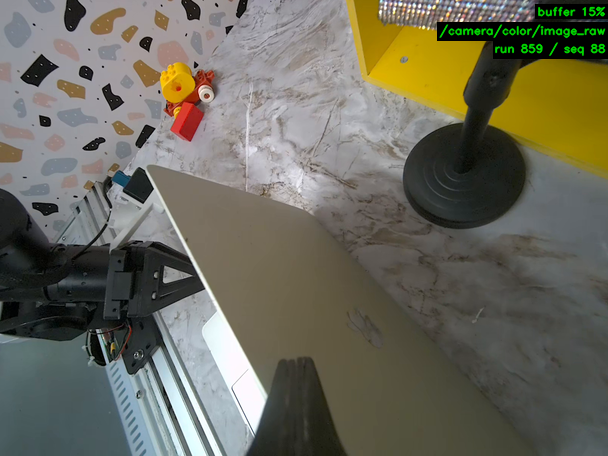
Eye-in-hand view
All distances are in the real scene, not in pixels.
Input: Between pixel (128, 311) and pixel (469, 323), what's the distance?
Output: 34.7 cm
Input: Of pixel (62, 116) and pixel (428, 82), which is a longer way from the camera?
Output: pixel (62, 116)
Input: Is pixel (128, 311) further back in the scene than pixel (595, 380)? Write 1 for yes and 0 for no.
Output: 1
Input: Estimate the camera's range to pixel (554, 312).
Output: 23.2 cm
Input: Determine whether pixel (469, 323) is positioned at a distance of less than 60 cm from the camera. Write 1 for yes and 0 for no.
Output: 1
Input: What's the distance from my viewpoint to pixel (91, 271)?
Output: 25.2 cm
